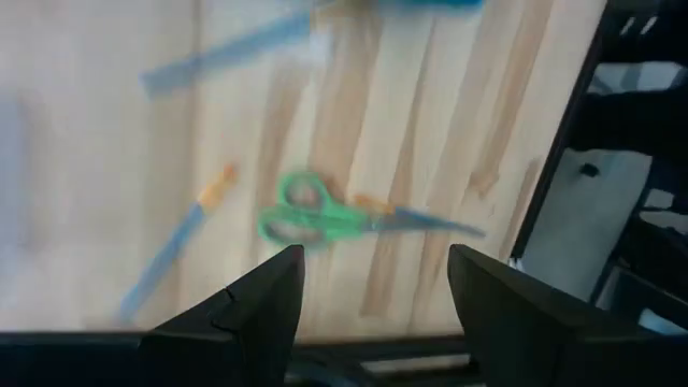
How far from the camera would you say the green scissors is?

324 mm

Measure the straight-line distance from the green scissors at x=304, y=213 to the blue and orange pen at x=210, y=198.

84 mm

